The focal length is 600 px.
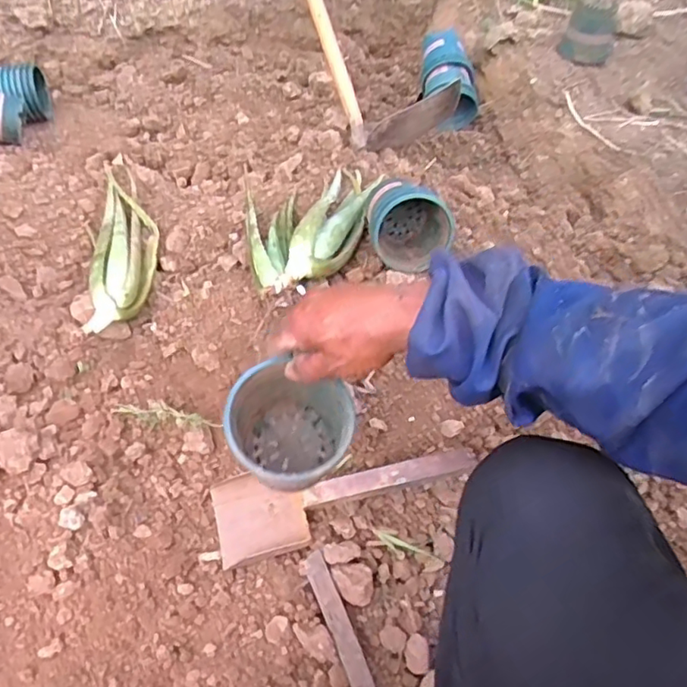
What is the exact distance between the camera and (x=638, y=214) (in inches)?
34.82

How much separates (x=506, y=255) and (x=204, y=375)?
1.430ft

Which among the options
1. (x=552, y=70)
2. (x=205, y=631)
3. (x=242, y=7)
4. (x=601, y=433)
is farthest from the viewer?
(x=242, y=7)

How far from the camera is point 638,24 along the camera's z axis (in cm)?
101.7

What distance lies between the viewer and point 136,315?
0.77m

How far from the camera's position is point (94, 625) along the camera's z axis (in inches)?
24.06

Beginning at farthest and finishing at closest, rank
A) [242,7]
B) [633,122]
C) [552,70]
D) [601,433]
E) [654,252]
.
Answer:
[242,7], [552,70], [633,122], [654,252], [601,433]

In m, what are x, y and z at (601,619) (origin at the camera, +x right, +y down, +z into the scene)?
(0.156, 0.167, 0.360)

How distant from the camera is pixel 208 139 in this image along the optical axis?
42.71 inches

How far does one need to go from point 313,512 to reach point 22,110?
33.11 inches

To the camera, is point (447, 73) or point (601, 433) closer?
point (601, 433)

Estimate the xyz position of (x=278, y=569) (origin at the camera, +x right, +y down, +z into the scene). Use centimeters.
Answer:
(-6.9, 23.9, 63.3)

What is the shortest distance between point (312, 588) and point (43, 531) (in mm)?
307

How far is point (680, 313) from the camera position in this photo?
0.35 meters

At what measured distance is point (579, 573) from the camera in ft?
1.21

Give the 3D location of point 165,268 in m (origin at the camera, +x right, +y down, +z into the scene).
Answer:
(-0.244, -0.104, 0.820)

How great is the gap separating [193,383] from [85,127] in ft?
2.11

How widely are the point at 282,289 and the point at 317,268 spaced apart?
0.05 metres

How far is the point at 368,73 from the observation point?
1.17 metres

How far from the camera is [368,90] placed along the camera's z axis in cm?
113.3

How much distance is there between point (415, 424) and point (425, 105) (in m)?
0.54

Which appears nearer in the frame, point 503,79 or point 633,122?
point 633,122
